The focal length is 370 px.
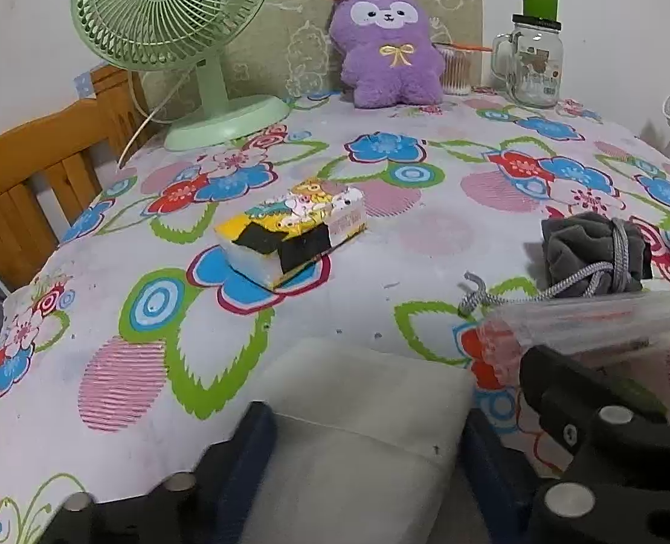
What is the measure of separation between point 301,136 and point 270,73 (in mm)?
242

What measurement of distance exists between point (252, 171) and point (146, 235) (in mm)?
112

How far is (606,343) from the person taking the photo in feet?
0.35

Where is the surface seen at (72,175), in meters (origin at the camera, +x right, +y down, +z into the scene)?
(-0.479, -0.190, 0.539)

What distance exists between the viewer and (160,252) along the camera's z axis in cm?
23.7

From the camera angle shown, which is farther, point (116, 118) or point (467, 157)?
point (116, 118)

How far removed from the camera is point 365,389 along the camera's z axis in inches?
4.40

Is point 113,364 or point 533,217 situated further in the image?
point 533,217

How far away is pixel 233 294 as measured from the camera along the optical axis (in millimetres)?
192

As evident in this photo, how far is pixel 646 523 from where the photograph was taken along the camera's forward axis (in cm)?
2.9

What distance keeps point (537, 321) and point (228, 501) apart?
11.3 centimetres

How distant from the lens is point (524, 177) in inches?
10.48

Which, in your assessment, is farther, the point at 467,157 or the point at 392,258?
the point at 467,157

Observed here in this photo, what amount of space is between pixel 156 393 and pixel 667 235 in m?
0.34

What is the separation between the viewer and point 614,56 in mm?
503

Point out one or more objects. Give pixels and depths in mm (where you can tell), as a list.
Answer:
- yellow tissue pack [293, 232]: 188 mm
- glass jar [535, 57]
- purple plush [390, 51]: 414 mm
- green fan [179, 15]

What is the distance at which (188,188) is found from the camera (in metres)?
0.32

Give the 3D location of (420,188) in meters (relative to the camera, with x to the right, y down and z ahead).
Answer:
(0.061, -0.061, 0.261)
